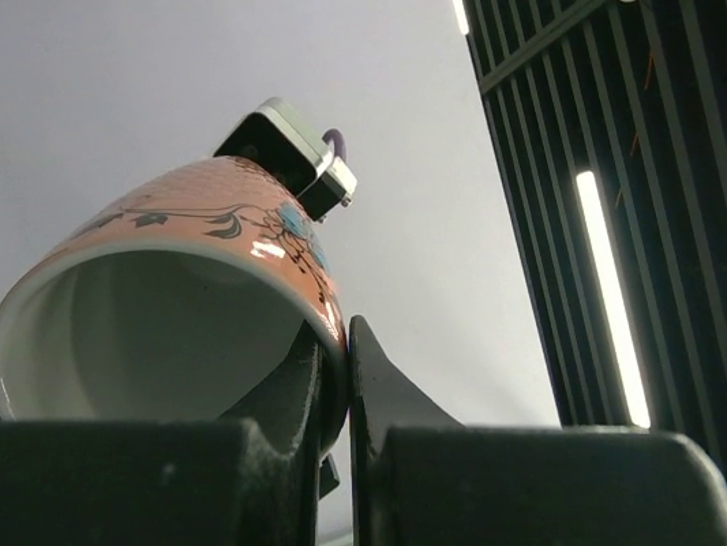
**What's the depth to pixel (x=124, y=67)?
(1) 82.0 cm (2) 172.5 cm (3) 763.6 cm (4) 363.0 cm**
(1) 82.0 cm

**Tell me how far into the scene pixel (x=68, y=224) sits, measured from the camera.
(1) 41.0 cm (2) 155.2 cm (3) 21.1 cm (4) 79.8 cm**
(4) 79.8 cm

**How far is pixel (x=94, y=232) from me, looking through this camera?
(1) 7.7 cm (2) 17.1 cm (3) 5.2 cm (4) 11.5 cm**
(4) 11.5 cm

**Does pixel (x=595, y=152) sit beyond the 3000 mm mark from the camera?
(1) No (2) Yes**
(1) No

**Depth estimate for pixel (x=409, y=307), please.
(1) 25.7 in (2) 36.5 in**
(2) 36.5 in

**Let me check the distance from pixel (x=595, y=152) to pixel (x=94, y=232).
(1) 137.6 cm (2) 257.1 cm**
(2) 257.1 cm

